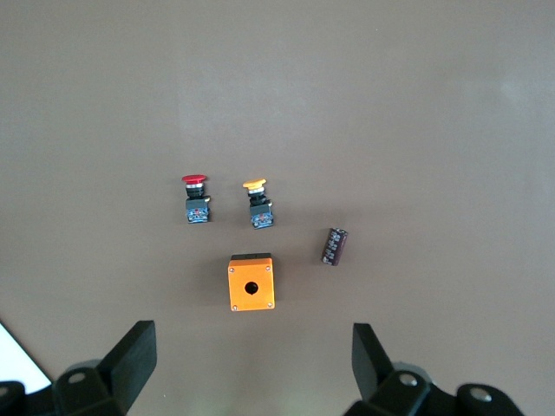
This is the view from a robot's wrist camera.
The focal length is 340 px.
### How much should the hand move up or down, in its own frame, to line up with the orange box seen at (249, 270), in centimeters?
Down 8.3 cm

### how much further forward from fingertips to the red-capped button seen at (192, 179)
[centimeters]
39.2 cm

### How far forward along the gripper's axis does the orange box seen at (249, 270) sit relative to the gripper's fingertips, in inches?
14.6 in

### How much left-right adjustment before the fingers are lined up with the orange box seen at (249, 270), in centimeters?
Left 3.5 cm

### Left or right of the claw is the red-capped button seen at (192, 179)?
Left

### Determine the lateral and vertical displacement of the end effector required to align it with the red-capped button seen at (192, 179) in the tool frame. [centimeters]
Left 12.8 cm and up 6.3 cm

